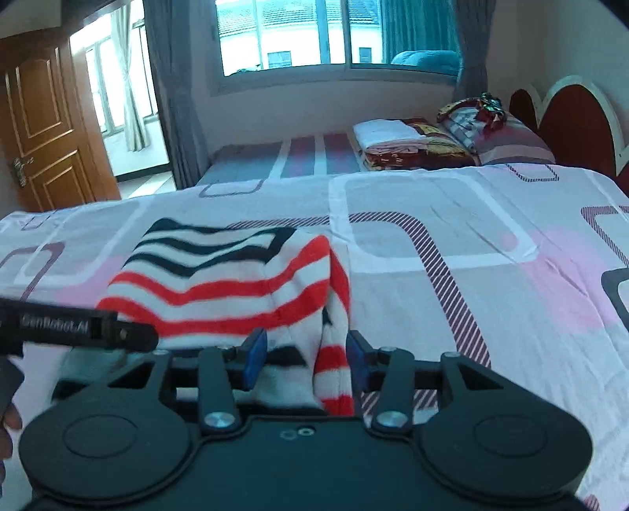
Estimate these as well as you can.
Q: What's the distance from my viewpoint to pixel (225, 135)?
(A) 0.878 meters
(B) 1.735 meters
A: B
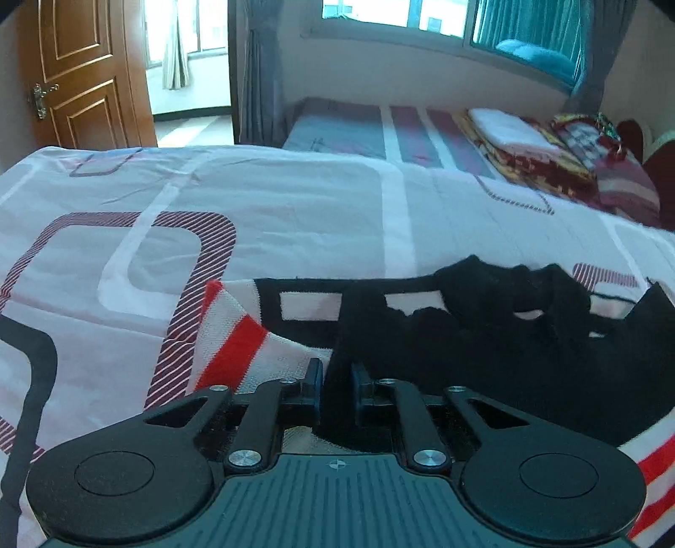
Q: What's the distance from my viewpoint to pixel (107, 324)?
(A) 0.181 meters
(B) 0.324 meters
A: A
